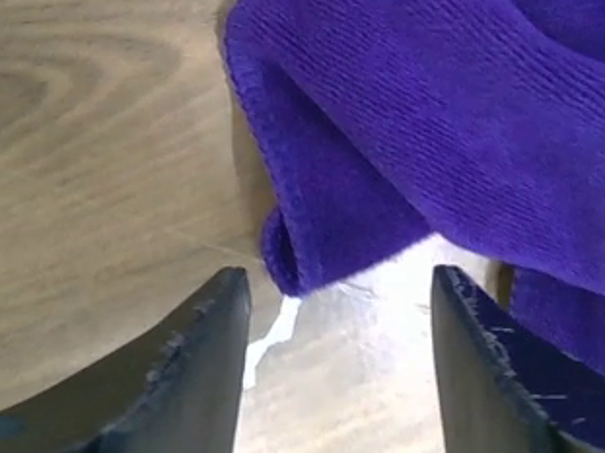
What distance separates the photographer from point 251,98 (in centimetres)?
16.8

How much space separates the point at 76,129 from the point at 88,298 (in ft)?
0.124

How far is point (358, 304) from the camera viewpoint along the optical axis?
0.627 ft

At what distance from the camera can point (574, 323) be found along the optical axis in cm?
18.4

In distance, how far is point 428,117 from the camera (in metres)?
0.155

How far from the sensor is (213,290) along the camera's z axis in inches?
5.13

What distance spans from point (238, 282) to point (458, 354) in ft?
0.137

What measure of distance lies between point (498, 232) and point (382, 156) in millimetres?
29

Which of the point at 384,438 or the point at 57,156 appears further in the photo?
the point at 384,438

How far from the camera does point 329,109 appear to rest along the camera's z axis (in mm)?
163

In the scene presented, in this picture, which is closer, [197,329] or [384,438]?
[197,329]

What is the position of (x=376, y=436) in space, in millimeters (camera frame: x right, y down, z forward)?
(19, 55, 201)

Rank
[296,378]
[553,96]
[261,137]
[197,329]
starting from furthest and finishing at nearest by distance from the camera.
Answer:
[296,378]
[261,137]
[553,96]
[197,329]

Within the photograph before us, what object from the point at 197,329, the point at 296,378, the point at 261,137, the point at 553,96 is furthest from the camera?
the point at 296,378

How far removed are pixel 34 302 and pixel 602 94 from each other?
12.7cm

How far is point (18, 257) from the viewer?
0.547 ft

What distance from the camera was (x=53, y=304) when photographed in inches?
6.73

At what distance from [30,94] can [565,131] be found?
11.0cm

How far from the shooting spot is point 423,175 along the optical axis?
15.8 centimetres

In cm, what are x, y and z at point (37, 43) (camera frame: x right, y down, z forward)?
(-5.5, -3.8, 15.8)

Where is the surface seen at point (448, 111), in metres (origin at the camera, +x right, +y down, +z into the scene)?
(0.030, -0.024, 0.154)

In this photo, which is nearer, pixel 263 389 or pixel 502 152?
pixel 502 152

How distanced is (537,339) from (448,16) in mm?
75
